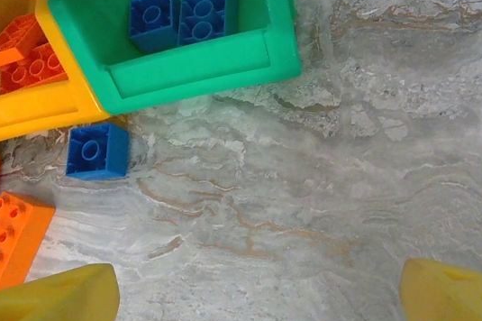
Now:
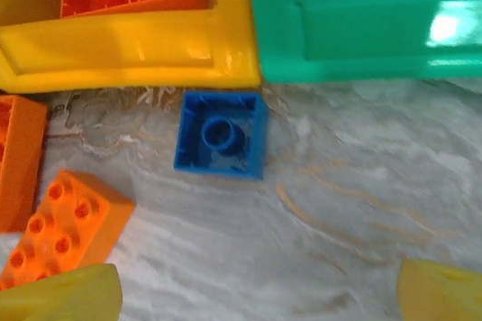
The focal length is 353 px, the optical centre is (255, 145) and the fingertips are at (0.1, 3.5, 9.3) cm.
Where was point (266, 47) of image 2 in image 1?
[100, 95]
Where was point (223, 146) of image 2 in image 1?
[94, 157]
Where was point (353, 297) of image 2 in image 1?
[182, 239]
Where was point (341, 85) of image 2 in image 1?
[171, 110]
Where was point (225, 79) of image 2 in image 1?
[87, 117]
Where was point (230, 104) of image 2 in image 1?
[98, 132]
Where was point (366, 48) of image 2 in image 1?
[150, 86]
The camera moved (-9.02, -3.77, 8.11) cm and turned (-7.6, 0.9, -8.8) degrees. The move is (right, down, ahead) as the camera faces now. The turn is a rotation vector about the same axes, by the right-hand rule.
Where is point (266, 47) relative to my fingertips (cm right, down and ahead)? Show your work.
Same point in image 1: (100, 95)
Lens distortion: small
Without the rotation = (100, 95) rotated by (7.6, -0.9, 8.8) degrees = (102, 21)
Shift in x = 102 - 266 = -164 px
Pixels from centre = 102 - 255 = -153 px
Depth = (focal length × move right - pixels from centre × move ahead) / shift = (353 × (-9.02) - (-153) × 8.11) / (-164) = (-3184.06 - (-1240.83)) / (-164) = -1943.23 / (-164) = 11.8 cm
Right of the camera = (x - centre x) × depth / focal length = (266 - 255) × 11.8 / 353 = 0.4 cm
Down from the camera = (y - centre y) × depth / focal length = (47 - 145) × 11.8 / 353 = -3.3 cm
From the fingertips = (right, down, depth) - fingertips = (0.4, -3.3, 11.8) - (0.1, 3.5, 9.3) = (0.3, -6.8, 2.5) cm
Would closing now pinch that exact spot? no
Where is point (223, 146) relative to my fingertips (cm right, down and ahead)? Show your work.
Same point in image 1: (94, 157)
Lens distortion: small
Without the rotation = (94, 157) rotated by (7.6, -0.9, 8.8) degrees = (89, 84)
Shift in x = 89 - 223 = -134 px
Pixels from centre = 89 - 255 = -166 px
Depth = (focal length × move right - pixels from centre × move ahead) / shift = (353 × (-9.02) - (-166) × 8.11) / (-134) = (-3184.06 - (-1346.26)) / (-134) = -1837.8 / (-134) = 13.7 cm
Right of the camera = (x - centre x) × depth / focal length = (223 - 255) × 13.7 / 353 = -1.2 cm
Down from the camera = (y - centre y) × depth / focal length = (146 - 145) × 13.7 / 353 = 0.0 cm
From the fingertips = (right, down, depth) - fingertips = (-1.2, 0.0, 13.7) - (0.1, 3.5, 9.3) = (-1.3, -3.5, 4.4) cm
Would closing now pinch that exact spot? no
